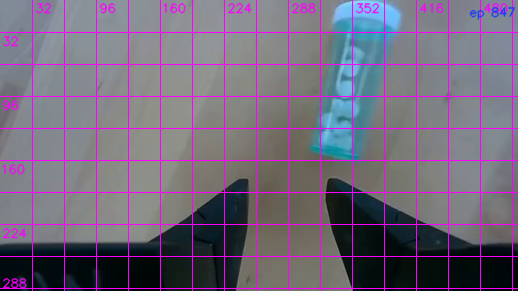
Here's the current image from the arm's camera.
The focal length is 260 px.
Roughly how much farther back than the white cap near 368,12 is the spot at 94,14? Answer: Approx. 3.2 cm.
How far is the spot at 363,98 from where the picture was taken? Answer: Approx. 12.2 cm.
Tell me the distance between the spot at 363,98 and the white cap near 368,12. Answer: Approx. 3.6 cm.
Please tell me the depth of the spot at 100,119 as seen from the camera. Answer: Approx. 13.8 cm.
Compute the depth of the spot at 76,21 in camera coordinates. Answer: Approx. 13.7 cm.
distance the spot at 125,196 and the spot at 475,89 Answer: Approx. 18.1 cm.
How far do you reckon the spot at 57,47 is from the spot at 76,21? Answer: Approx. 1.7 cm.
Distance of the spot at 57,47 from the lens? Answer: Approx. 13.8 cm.
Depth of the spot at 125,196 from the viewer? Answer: Approx. 13.8 cm.
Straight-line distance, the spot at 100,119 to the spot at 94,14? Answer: Approx. 5.5 cm.
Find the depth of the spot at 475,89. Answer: Approx. 12.2 cm.
